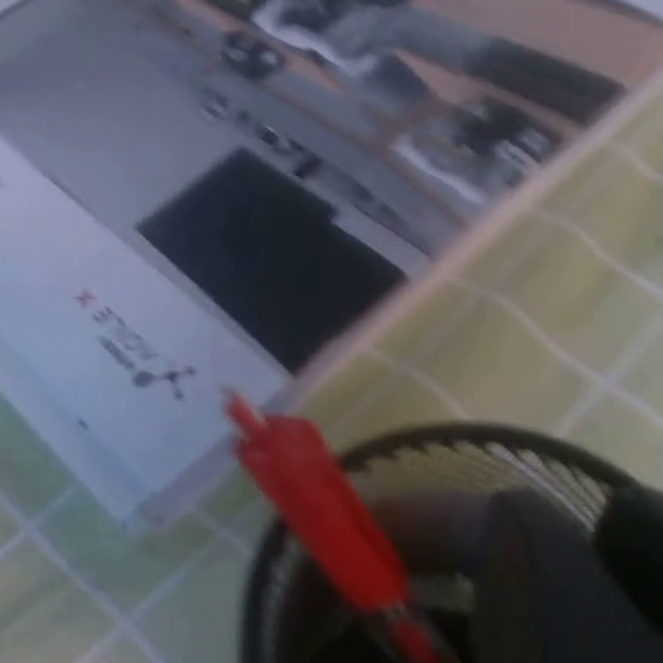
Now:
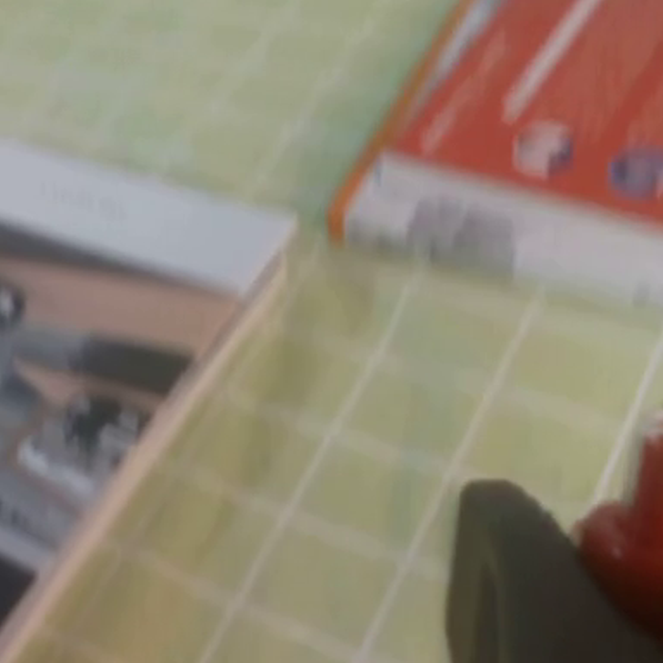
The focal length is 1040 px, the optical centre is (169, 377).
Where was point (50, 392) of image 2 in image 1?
[439, 89]
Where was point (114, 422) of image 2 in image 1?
[513, 139]
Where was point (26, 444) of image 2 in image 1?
[405, 139]
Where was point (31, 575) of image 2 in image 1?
[397, 277]
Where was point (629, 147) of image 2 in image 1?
out of view
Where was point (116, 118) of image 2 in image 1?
out of view
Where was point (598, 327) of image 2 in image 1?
out of view
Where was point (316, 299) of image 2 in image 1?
out of view
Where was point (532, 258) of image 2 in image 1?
out of view
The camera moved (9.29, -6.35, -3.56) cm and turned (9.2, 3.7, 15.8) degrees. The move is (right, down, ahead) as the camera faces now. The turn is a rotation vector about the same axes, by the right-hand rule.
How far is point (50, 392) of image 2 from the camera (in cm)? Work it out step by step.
Same point in image 1: (439, 89)
Lens distortion: small
Corrected for the turn = (439, 89) rotated by (-9.2, -3.7, -15.8) degrees = (299, 213)
Shift in x = 299 - 50 = 249 px
Pixels from centre = 299 - 169 = 130 px
Depth = (focal length · move right - pixels from centre · move ahead) / shift = (1040 · 9.29 - 130 · (-3.56)) / 249 = (9661.6 - (-462.8)) / 249 = 10124.4 / 249 = 40.7 cm
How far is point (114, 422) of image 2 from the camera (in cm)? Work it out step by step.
Same point in image 1: (513, 139)
Lens distortion: small
Corrected for the turn = (513, 139) rotated by (-9.2, -3.7, -15.8) degrees = (380, 239)
Shift in x = 380 - 114 = 266 px
Pixels from centre = 380 - 169 = 211 px
Depth = (focal length · move right - pixels from centre · move ahead) / shift = (1040 · 9.29 - 211 · (-3.56)) / 266 = (9661.6 - (-751.16)) / 266 = 10412.76 / 266 = 39.1 cm
